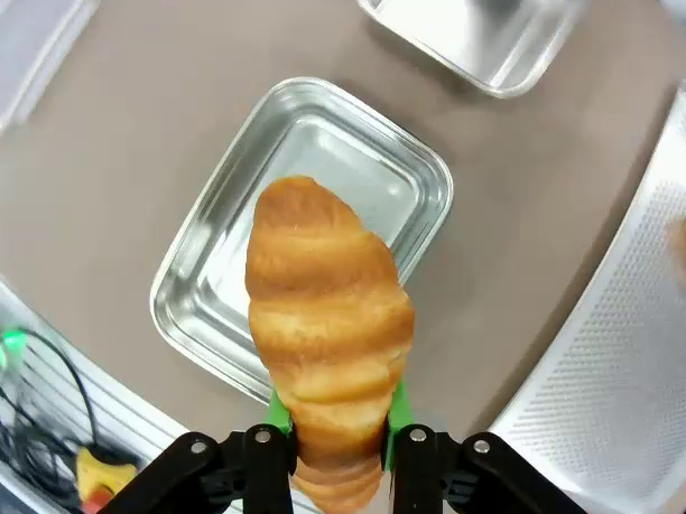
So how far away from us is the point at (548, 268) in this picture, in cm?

Its depth is about 28.7 cm.

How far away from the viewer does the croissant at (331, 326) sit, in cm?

Close to 10.2 cm.

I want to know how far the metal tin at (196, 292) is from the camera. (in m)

That's 0.275 m.

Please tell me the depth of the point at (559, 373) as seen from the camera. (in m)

The camera is 0.295 m from the point at (559, 373).

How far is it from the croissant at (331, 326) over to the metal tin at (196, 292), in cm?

Roughly 20.1 cm.

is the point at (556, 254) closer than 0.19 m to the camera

no

